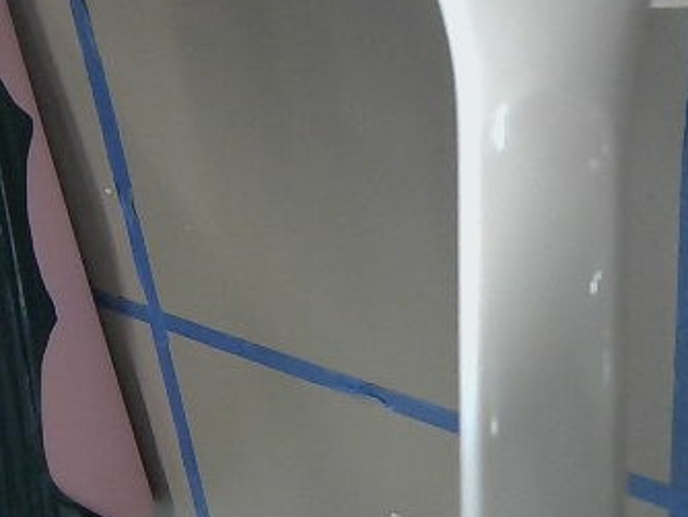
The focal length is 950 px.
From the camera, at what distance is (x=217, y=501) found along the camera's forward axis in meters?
0.462

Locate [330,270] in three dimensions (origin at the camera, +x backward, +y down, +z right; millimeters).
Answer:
(-340, 4, -4)

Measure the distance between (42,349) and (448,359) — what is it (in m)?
0.192

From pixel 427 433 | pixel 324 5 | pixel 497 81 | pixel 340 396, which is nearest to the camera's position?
pixel 497 81

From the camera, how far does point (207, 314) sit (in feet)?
1.312

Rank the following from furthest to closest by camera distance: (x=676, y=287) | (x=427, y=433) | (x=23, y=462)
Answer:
(x=23, y=462) > (x=427, y=433) > (x=676, y=287)

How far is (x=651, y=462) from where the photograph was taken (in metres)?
0.283

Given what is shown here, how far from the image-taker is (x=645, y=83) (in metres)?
0.231

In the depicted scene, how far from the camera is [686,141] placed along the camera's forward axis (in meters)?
0.230

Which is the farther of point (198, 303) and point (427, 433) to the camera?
point (198, 303)

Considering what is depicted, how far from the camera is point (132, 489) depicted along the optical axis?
0.483 metres

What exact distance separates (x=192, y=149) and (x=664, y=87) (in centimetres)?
18.8

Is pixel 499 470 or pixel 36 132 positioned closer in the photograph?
pixel 499 470

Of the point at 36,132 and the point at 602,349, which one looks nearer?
the point at 602,349

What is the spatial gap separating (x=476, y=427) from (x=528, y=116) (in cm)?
4.2

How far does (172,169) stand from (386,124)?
0.112m

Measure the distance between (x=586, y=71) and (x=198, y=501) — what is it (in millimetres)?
396

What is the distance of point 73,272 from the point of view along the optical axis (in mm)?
433

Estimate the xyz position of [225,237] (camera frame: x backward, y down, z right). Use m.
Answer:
(-0.370, -0.008, -0.044)

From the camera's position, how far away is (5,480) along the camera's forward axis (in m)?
0.422

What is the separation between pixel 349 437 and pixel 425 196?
0.398 ft

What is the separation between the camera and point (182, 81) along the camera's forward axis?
346 millimetres

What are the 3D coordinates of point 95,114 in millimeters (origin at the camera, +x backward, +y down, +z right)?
(-388, -57, -96)
